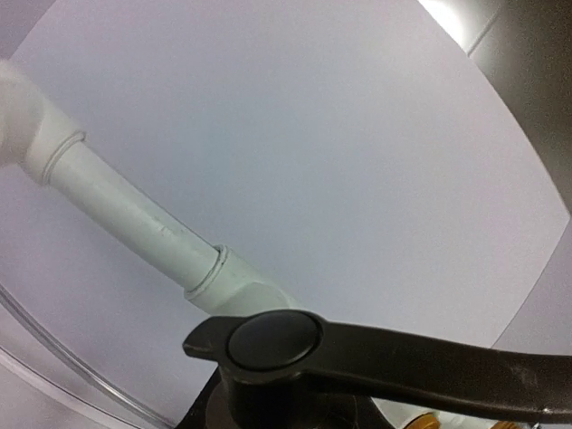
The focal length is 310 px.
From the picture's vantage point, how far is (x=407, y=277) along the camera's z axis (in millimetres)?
528

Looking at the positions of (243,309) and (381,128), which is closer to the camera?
(243,309)

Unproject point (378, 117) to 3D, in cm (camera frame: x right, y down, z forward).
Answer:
(15.3, -16.0, 48.3)

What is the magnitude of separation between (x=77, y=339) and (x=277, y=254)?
398 mm

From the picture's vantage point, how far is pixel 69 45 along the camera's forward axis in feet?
1.246

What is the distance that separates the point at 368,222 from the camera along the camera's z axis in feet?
1.646

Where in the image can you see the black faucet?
[274, 343]

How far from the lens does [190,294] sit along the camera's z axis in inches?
5.42

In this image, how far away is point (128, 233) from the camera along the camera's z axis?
0.403ft

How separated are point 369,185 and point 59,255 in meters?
0.532

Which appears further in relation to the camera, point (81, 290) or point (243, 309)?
point (81, 290)

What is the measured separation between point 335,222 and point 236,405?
1.448ft

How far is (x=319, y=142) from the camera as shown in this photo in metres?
0.472

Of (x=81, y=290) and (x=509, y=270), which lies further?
(x=509, y=270)

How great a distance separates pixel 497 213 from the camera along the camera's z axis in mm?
550

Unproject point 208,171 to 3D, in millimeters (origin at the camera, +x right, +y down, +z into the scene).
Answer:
(-115, -64, 450)

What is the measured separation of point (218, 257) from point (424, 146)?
474 mm

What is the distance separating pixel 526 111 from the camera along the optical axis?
1.876 feet

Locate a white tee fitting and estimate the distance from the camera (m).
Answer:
(235, 285), 0.139 m
